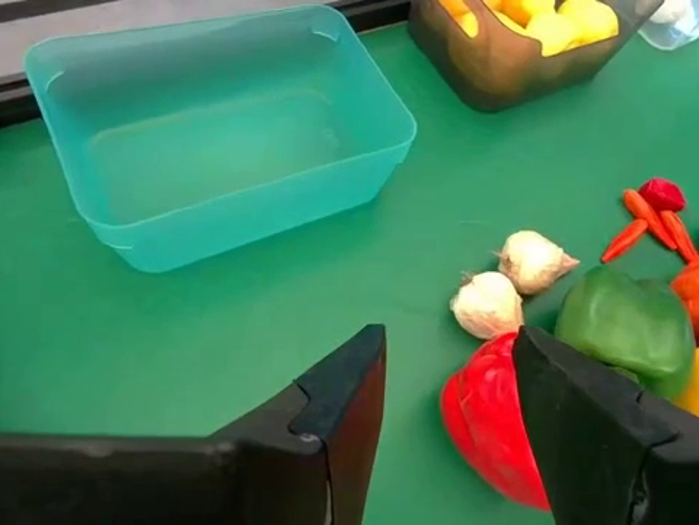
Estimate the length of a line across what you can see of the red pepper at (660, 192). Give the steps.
Real span ~ 3.5 cm
Opposite edges: (649, 181), (679, 211)
Span in pixels = sqrt((679 - 649)**2 + (211 - 181)**2) = 42 px
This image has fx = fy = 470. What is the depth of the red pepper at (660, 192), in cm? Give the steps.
Distance from the camera = focal length * real span / span in pixels = 470 * 3.5 / 42 = 39.2 cm
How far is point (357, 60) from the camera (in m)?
0.32
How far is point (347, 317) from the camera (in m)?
0.29
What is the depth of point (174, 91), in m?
0.31
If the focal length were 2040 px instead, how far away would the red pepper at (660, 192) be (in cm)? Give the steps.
Distance from the camera = focal length * real span / span in pixels = 2040 * 3.5 / 42 = 170.0 cm
